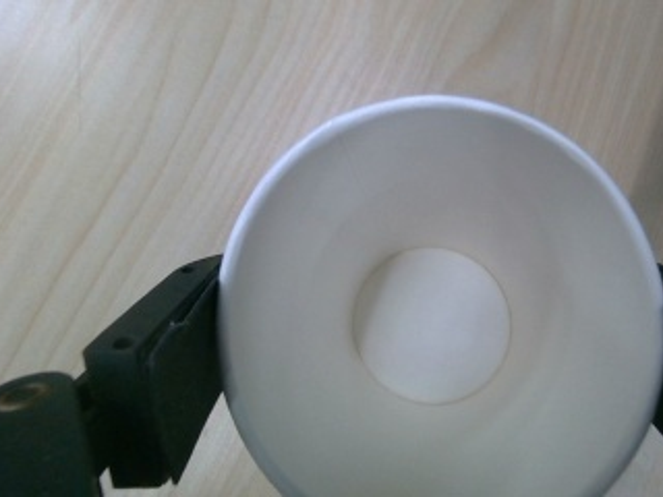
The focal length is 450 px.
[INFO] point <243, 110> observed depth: 19.2 cm
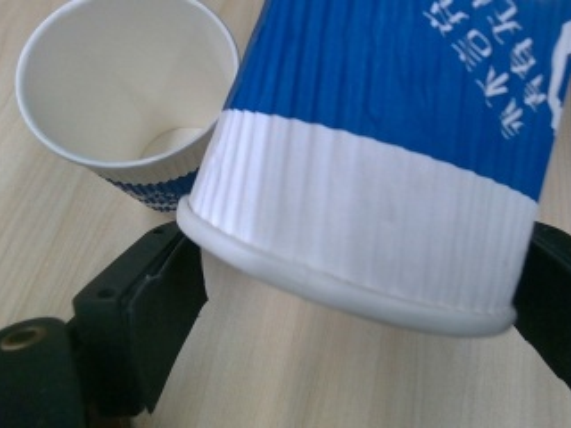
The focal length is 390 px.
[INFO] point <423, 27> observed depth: 6.6 cm
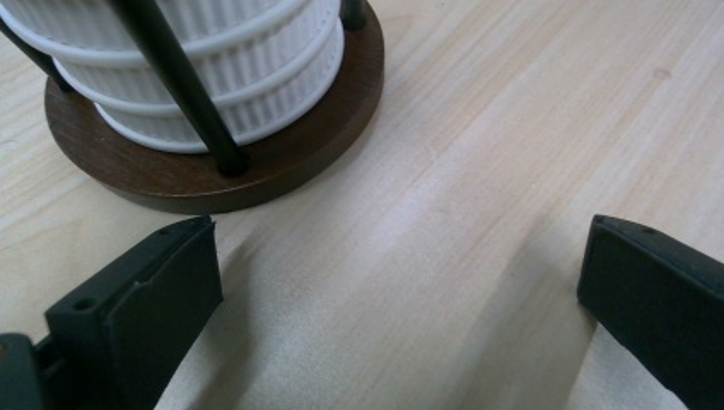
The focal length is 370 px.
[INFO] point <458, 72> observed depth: 13.2 cm
